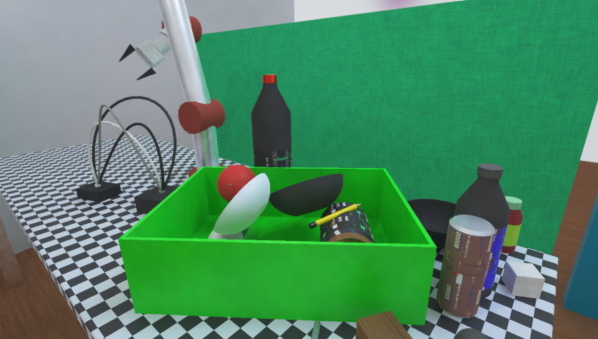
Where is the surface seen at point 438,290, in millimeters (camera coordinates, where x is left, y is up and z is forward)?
(-200, -174, 437)

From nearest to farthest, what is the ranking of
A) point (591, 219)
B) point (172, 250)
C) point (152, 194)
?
point (172, 250) < point (152, 194) < point (591, 219)

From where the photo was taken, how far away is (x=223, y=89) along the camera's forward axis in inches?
62.56

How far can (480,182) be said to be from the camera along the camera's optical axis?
0.423 meters

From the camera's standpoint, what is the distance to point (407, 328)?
1.314 feet

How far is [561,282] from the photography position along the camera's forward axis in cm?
166.5

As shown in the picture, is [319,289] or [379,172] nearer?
[319,289]

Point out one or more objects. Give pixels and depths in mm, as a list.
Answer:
- bowl [244, 207]: 453 mm
- cube [523, 279]: 444 mm
- can [464, 264]: 389 mm

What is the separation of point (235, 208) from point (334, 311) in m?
0.198

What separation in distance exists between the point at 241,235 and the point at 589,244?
1643 mm

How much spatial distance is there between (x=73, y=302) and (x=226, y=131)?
1.282 meters

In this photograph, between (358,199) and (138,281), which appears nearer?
(138,281)

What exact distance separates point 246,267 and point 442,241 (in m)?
0.348

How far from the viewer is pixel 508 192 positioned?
86.7 cm

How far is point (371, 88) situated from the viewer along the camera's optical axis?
1.056 meters

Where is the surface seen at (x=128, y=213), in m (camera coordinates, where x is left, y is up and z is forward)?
(0.406, -0.105, 0.727)

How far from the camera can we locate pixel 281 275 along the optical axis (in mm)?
394

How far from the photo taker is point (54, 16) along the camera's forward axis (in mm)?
2007
